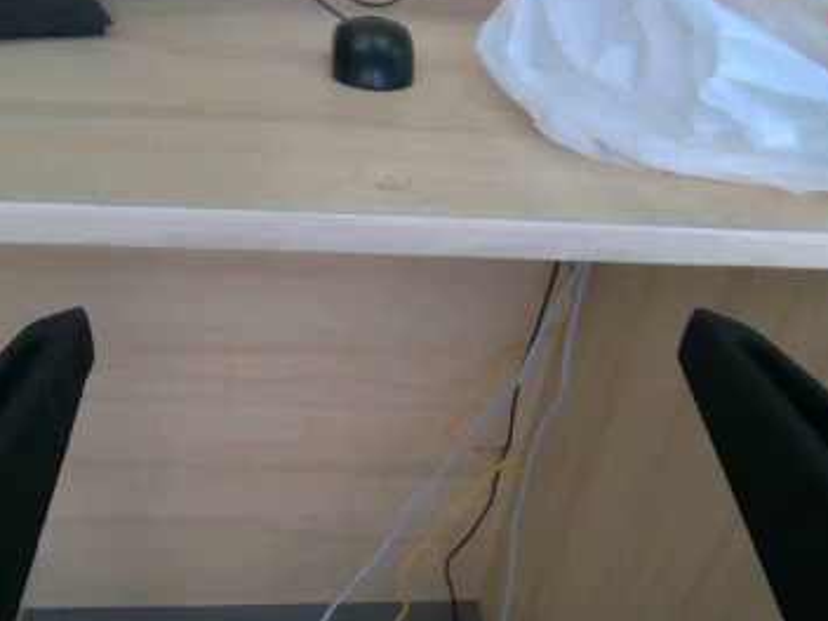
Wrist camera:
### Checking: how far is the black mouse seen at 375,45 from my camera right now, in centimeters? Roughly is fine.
About 48 centimeters from the camera.

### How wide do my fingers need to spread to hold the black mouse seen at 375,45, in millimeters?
Something like 49 millimeters.

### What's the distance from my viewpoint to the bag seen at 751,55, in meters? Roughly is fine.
Looks like 0.32 meters.

